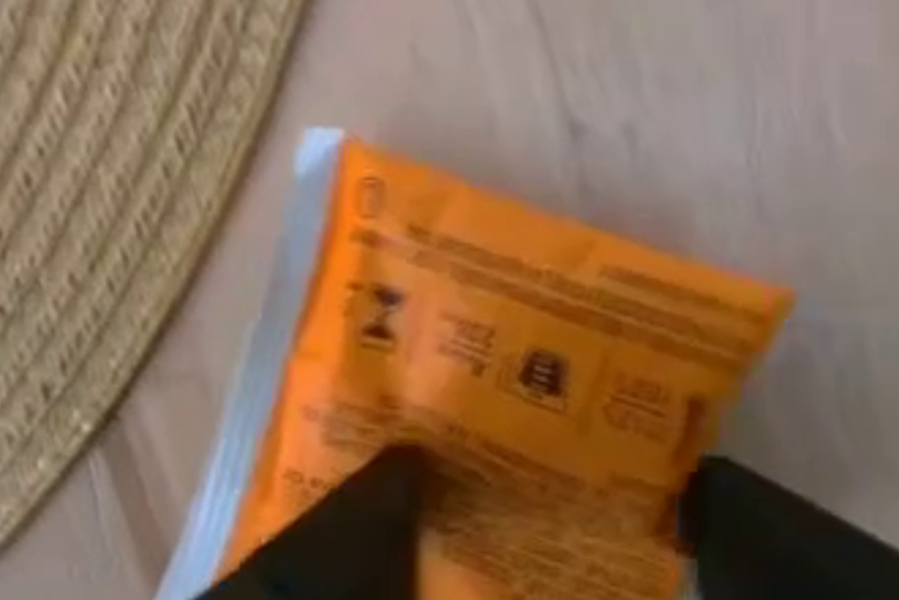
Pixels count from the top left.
Distance between end-effector fingertips and the orange sachet @ (494, 508)?
Answer: 11 millimetres
